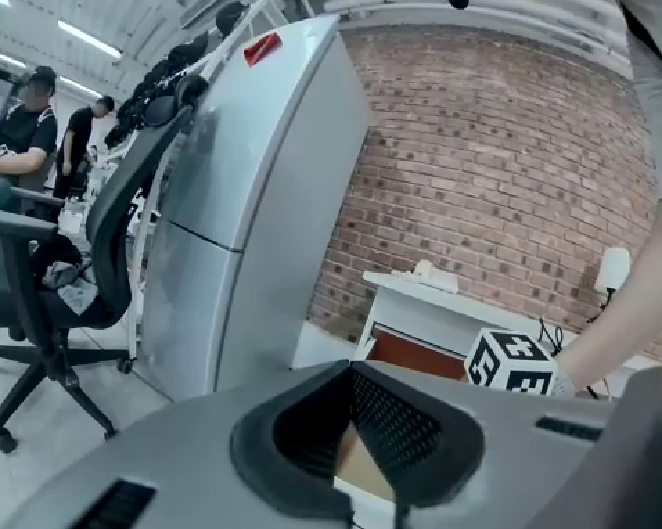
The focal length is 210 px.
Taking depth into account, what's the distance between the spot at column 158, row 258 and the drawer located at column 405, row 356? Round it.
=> Estimated: 0.86 metres.
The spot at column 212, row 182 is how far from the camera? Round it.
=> 0.54 metres, roughly.
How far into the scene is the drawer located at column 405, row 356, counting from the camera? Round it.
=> It's roughly 0.40 metres from the lens.
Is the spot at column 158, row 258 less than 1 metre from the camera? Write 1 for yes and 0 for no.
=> 1
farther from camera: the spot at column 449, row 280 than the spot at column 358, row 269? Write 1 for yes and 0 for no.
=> 0
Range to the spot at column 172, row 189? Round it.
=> The depth is 0.66 metres.
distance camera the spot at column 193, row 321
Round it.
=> It's roughly 0.55 metres from the lens.
